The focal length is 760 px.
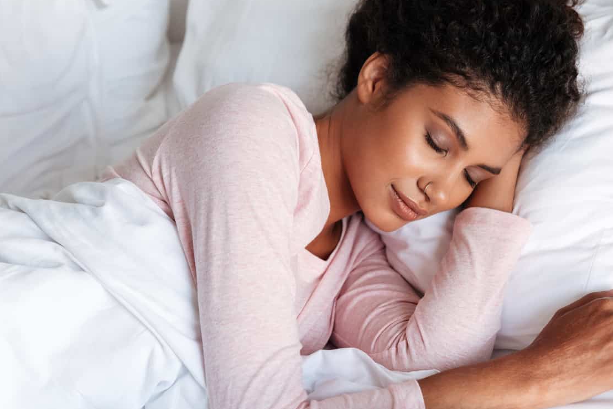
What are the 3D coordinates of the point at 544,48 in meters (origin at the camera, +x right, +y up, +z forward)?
(0.34, 0.22, 1.10)

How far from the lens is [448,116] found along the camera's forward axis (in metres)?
1.06

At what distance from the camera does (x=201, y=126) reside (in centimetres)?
99

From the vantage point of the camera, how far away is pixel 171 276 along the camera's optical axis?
38.1 inches

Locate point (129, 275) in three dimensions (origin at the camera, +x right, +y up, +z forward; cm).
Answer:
(-22, -9, 95)

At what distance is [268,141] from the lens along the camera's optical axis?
3.20 feet

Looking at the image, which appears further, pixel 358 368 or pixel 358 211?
pixel 358 211

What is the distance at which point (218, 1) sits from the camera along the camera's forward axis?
1.62m

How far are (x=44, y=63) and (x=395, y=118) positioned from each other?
0.74m

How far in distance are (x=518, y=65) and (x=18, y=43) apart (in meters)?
0.91

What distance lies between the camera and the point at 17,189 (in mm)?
1427

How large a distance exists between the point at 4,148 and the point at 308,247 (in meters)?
0.62

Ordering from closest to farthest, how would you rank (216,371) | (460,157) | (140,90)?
1. (216,371)
2. (460,157)
3. (140,90)

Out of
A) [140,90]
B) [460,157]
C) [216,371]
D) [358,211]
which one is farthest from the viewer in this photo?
[140,90]

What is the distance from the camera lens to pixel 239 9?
1.57 meters

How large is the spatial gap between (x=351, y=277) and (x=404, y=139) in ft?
1.04

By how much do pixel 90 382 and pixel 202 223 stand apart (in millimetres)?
234

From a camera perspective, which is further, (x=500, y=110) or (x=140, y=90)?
(x=140, y=90)

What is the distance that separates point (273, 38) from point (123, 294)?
2.42 feet

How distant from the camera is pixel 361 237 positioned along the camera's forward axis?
4.39 feet

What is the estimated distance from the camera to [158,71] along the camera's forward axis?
5.66ft

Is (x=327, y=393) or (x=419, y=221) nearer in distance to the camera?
(x=327, y=393)

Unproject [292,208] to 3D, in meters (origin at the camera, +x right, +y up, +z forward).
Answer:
(-0.02, -0.01, 1.00)
